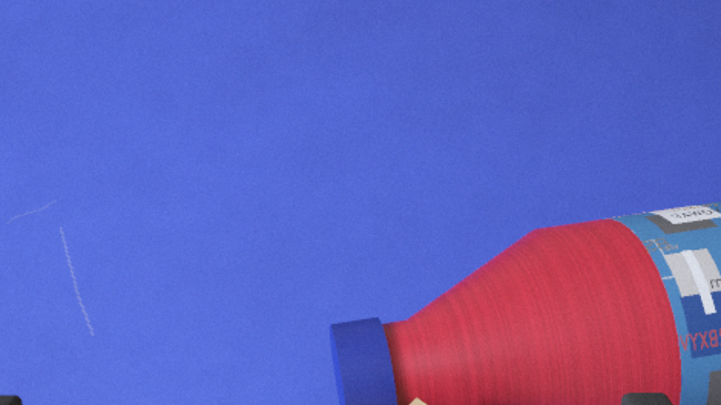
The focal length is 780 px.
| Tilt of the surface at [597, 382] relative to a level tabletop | 57° |
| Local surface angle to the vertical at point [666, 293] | 70° |
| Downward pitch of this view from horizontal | 44° |
